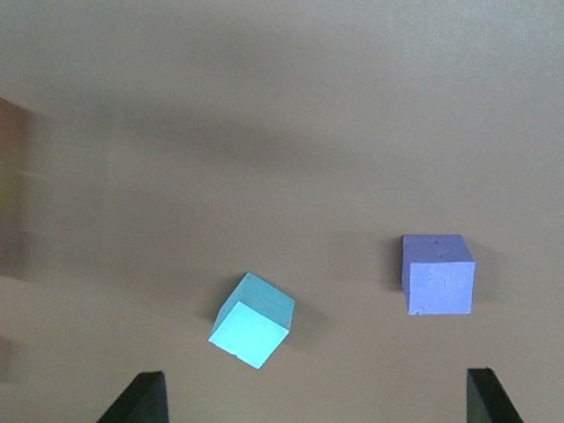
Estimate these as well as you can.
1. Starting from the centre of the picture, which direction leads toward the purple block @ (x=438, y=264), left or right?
right
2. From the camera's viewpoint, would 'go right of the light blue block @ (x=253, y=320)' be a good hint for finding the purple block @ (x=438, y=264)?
yes
